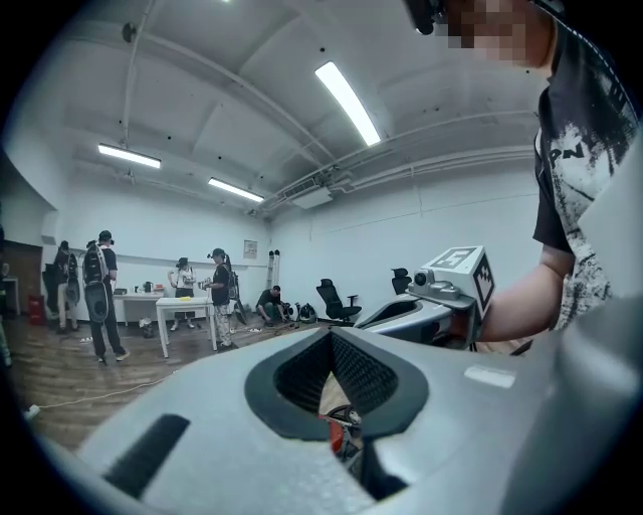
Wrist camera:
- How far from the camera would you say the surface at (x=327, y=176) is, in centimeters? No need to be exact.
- approx. 293 centimeters
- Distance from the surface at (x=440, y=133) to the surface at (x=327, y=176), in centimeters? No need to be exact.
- approx. 230 centimeters
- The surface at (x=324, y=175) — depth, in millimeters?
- approx. 2923 millimeters
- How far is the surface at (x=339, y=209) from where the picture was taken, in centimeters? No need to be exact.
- approx. 344 centimeters
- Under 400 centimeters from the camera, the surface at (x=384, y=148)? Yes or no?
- yes
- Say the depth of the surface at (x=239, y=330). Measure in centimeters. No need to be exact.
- approx. 267 centimeters
